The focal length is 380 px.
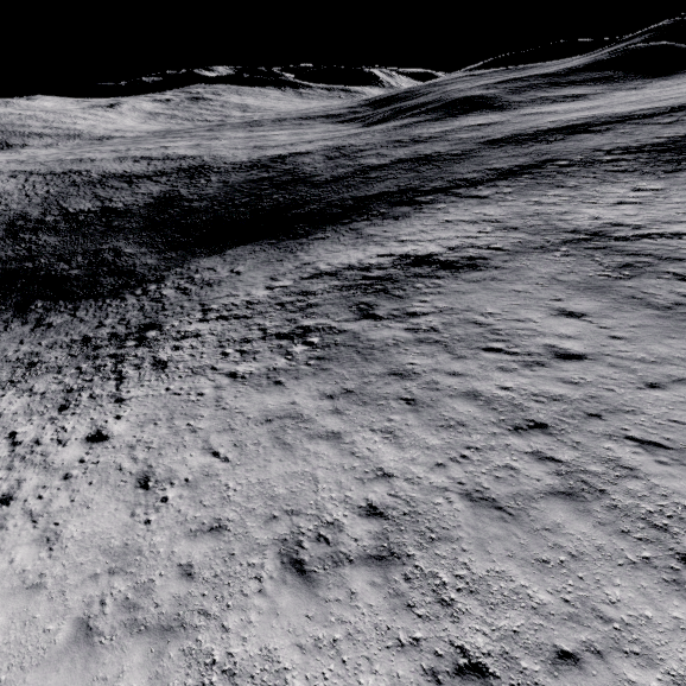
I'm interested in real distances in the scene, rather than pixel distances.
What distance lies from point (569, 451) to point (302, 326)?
43.9 ft

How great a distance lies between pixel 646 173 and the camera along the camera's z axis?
2799 centimetres

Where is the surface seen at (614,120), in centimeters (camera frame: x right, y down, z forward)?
(3101, -2545, 4362)

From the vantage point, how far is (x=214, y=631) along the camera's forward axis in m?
6.82

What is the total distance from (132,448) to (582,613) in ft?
43.5

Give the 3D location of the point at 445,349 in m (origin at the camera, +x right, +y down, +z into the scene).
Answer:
(3.81, 0.24, 14.13)

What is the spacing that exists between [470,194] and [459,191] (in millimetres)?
1684

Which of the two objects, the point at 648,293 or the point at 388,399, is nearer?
the point at 388,399

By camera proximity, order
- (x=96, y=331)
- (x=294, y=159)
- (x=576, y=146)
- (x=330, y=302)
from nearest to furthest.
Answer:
(x=330, y=302), (x=96, y=331), (x=576, y=146), (x=294, y=159)

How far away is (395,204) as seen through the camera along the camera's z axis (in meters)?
37.0

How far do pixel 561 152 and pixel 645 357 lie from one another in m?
35.8

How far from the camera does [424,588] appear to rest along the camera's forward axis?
6760mm

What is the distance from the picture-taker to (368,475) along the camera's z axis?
9.48 meters

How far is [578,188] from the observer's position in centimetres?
2849

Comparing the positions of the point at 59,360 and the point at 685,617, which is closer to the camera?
the point at 685,617

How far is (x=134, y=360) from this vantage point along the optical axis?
22.0 m

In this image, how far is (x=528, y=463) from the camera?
8747mm

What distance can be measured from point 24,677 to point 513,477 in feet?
33.2

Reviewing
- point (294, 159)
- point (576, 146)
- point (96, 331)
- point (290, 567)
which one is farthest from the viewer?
point (294, 159)

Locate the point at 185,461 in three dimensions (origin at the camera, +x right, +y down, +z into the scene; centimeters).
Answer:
(-488, 367, 1176)

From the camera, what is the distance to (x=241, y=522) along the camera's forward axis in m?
8.99

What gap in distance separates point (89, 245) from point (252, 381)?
47.1 metres

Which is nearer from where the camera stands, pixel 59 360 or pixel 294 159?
pixel 59 360
